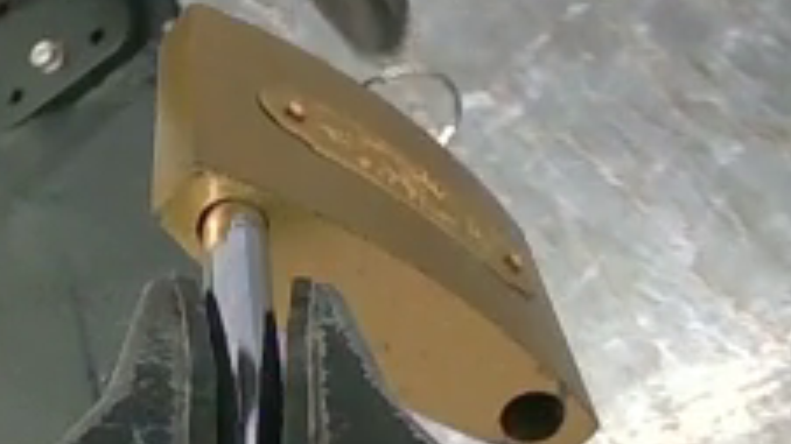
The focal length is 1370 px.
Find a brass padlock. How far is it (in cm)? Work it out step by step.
Location: (376, 225)
Opposite edges: (157, 83), (587, 390)
Apparent size = √((587 − 157)² + (390 − 83)²) = 528 px
Actual size ≈ 7.0 cm
Distance = focal length × actual size ÷ apparent size = 1370 × 7.0 ÷ 528 = 18.2 cm
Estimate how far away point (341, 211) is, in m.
0.165
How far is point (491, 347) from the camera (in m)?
0.172
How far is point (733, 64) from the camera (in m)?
0.328
